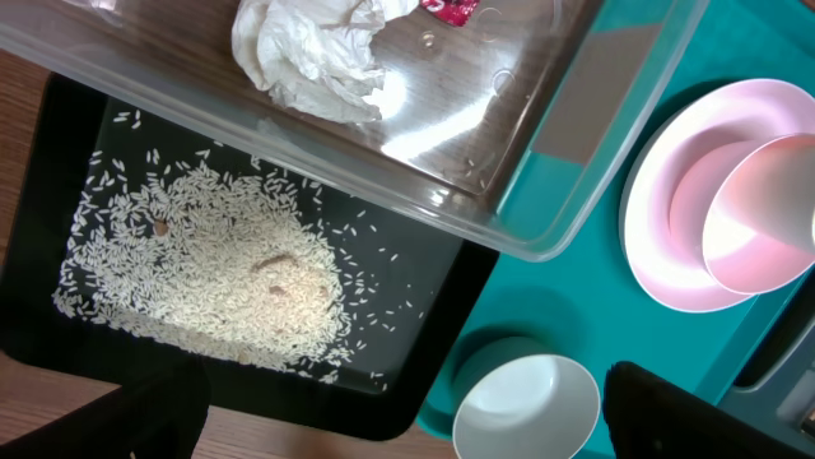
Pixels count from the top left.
(1) What's the fingertip-to-target distance if the target is the plate seen at (757, 109)? (Unit: inches) No need to be exact.
Solution: 14
(2) From where this photo was taken, how far away is the black rectangular tray seen at (57, 343)? (Unit: inches) No need to be exact.
Solution: 11
(3) gap between jaw tips and the teal tray seen at (573, 301)? (Unit: inches) No need to be exact.
Solution: 11
